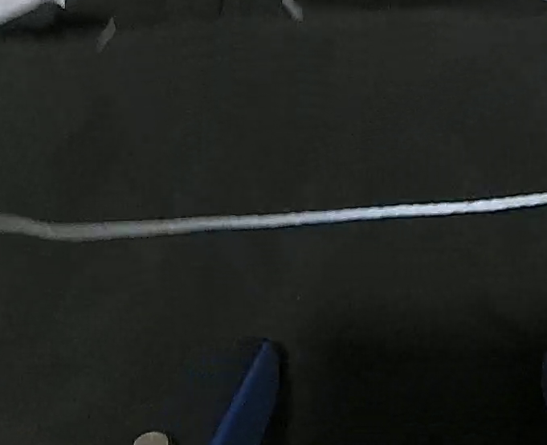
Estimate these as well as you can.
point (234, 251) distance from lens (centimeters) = 14
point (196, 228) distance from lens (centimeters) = 14
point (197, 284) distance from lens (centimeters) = 13
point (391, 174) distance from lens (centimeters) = 13
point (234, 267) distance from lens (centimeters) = 13
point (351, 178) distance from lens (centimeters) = 14
